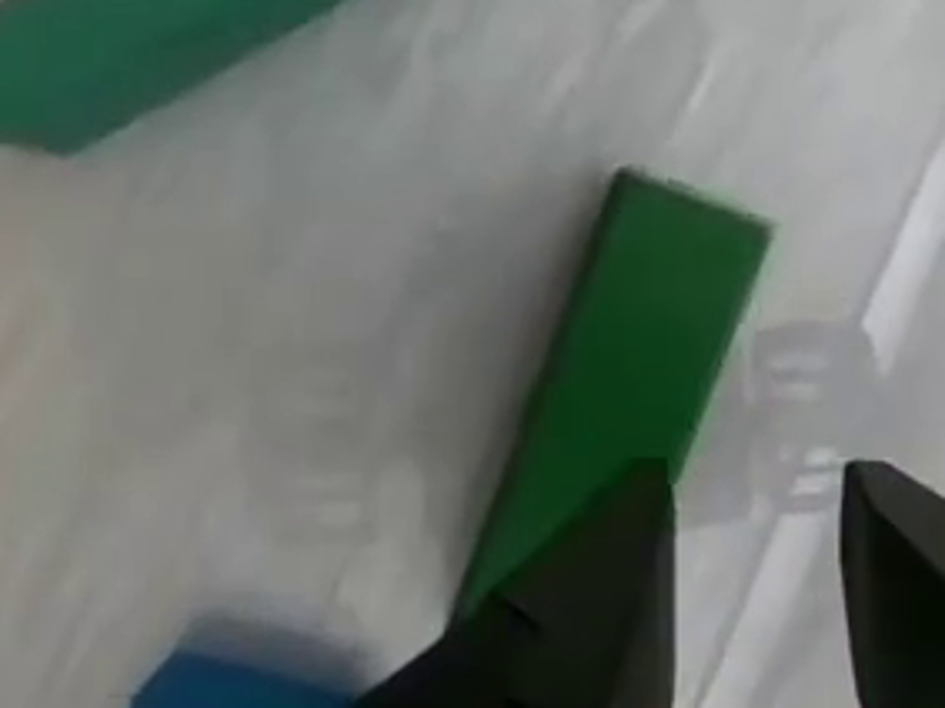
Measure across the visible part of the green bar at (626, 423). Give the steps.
Physical size ≈ 2.5 cm
Edge pixels: (531, 387), (690, 448)
Size in the image = √((690 − 531)² + (448 − 387)²) = 170 px
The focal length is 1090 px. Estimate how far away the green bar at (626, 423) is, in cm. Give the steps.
Depth = focal length × physical size ÷ size in the image = 1090 × 2.5 ÷ 170 = 16.0 cm
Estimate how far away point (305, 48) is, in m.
0.163
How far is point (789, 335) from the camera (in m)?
0.172
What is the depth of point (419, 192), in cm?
16.6
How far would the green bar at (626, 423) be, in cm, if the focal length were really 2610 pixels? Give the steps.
Depth = focal length × physical size ÷ size in the image = 2610 × 2.5 ÷ 170 = 38.4 cm
